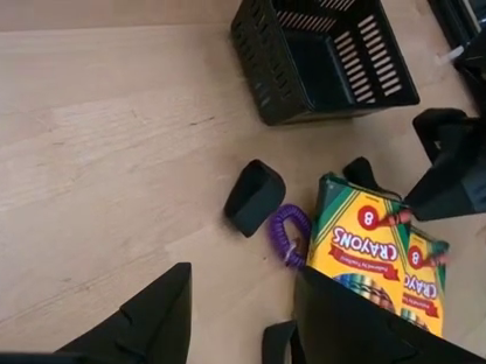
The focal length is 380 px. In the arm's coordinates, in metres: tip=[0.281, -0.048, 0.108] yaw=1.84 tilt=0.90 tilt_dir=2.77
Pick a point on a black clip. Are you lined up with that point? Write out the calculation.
Black clip: pixel (255, 196)
Going straight down, the gripper lands at: (95, 307)
Error right in the image: about 0.091 m
Error up in the image: about 0.073 m
Image right, in the arm's axes = (cos(yaw), sin(yaw)) = (cos(1.84), sin(1.84)) = (-0.266, 0.964)
Image up, in the arm's axes = (-sin(yaw), cos(yaw)) = (-0.964, -0.266)
Move = error right * image right + error up * image up = 0.091 * (-0.266, 0.964) + 0.073 * (-0.964, -0.266) = (-0.095, 0.068) m
Goal = tip + move = (0.281, -0.048) + (-0.095, 0.068) = (0.186, 0.020) m
Distance to move = sqrt((-0.095)^2 + 0.068^2) = 0.117 m
Lined up (within 0.02 m)? 0.117 >= 0.02, so no
